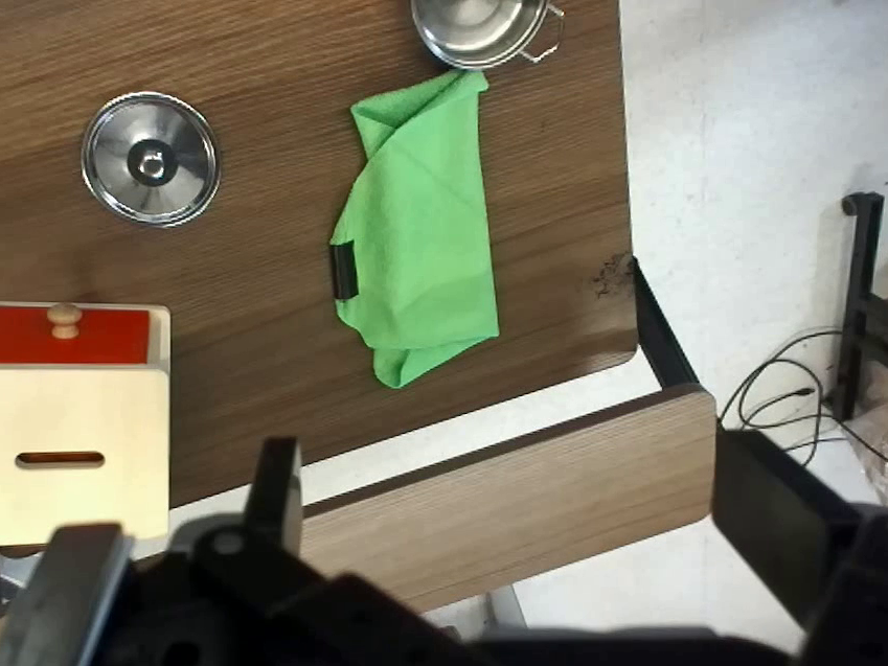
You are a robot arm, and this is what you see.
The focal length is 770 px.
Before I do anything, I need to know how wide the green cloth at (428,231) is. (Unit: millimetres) 126 millimetres
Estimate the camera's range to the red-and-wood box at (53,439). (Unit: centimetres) 53.3 centimetres
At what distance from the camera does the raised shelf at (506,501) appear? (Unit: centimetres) 61.1 centimetres
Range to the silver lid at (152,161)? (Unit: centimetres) 56.5 centimetres
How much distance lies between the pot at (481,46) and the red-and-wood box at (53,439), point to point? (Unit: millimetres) 415 millimetres
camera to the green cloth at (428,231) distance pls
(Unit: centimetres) 61.0 centimetres
